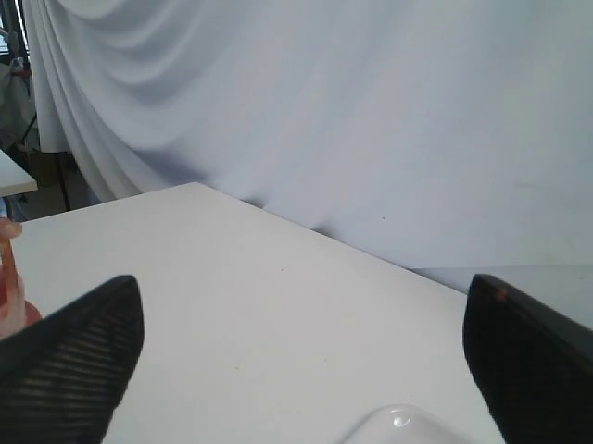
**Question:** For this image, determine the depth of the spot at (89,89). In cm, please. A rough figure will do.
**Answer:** The depth of the spot at (89,89) is 140 centimeters.

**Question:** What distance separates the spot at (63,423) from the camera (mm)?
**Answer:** Relative to the camera, the spot at (63,423) sits at a depth of 85 millimeters.

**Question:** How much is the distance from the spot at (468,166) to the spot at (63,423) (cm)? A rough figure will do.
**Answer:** Straight-line distance, the spot at (468,166) to the spot at (63,423): 52 centimeters.

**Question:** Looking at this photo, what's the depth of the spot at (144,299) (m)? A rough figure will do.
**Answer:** In camera coordinates, the spot at (144,299) has a depth of 0.59 meters.

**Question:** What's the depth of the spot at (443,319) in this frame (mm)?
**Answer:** The spot at (443,319) is at a depth of 540 millimeters.

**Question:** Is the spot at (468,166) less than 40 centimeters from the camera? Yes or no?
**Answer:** No

